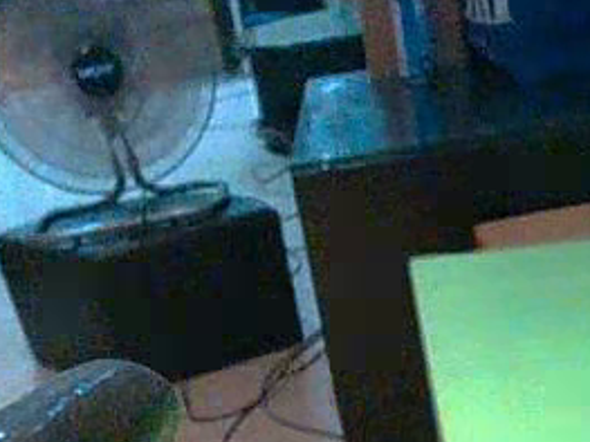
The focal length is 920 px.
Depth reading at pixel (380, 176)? Roughly 104.2 centimetres.
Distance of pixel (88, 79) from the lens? Around 156.6 centimetres.
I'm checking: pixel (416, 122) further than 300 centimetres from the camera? no
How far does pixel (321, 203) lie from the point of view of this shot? About 105.6 centimetres.
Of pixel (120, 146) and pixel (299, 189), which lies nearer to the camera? Going with pixel (299, 189).
